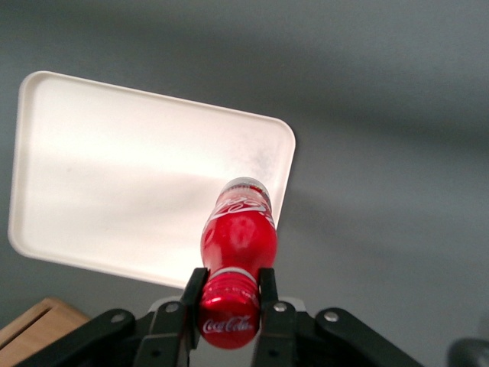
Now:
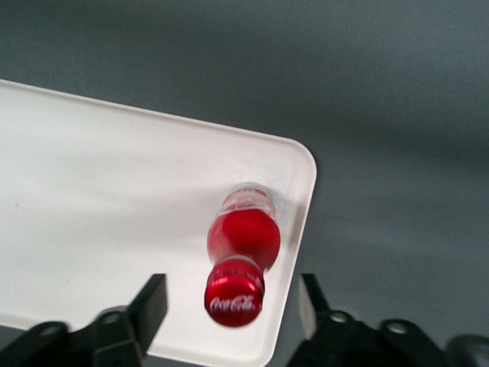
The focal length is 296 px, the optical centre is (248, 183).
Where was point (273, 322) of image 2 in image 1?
hidden
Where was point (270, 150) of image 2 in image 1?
[260, 126]
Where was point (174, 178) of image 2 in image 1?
[188, 148]
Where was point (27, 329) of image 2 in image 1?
[74, 267]
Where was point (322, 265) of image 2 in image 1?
[301, 215]
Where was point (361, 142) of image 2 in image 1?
[328, 120]
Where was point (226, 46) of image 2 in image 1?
[227, 48]
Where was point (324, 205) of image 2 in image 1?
[301, 168]
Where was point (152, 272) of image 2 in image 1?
[171, 221]
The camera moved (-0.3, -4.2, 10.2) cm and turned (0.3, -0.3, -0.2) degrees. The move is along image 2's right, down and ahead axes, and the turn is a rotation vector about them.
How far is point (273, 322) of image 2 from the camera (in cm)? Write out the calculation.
Same point in image 1: hidden, so can't triangulate
Estimated depth ≈ 32.9 cm
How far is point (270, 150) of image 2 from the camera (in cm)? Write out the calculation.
Same point in image 1: (260, 126)
Lens distortion: small
With the camera's turn undone = (260, 126) rotated by (-0.3, 0.3, 0.2) degrees = (262, 128)
Shift in y = 128 - 150 = -22 px
Pixels from centre = 128 - 183 = -55 px
Depth = (focal length · move down - pixels from centre · move ahead) / shift = (296 · (-4.2) - (-55) · 10.2) / (-22) = (-1243.2 - (-561)) / (-22) = -682.2 / (-22) = 31.0 cm
